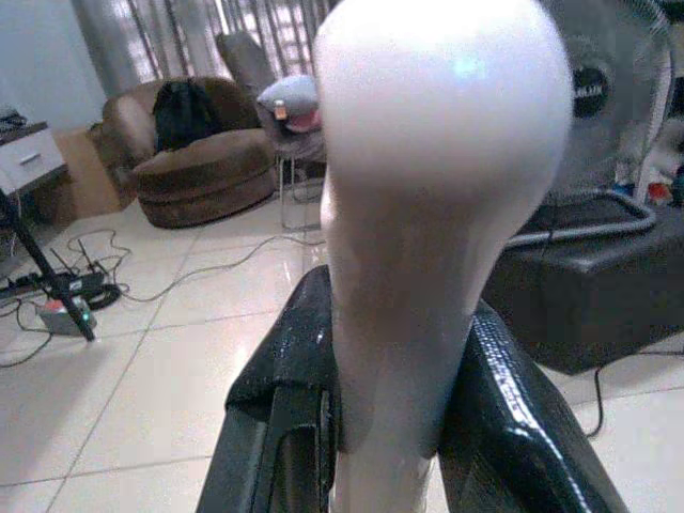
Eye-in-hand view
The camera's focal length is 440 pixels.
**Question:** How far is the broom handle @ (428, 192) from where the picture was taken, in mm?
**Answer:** approx. 60 mm

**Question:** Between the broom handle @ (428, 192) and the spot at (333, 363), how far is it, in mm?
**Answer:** approx. 28 mm

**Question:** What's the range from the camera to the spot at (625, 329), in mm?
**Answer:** approx. 943 mm

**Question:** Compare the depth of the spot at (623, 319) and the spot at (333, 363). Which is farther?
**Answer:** the spot at (623, 319)

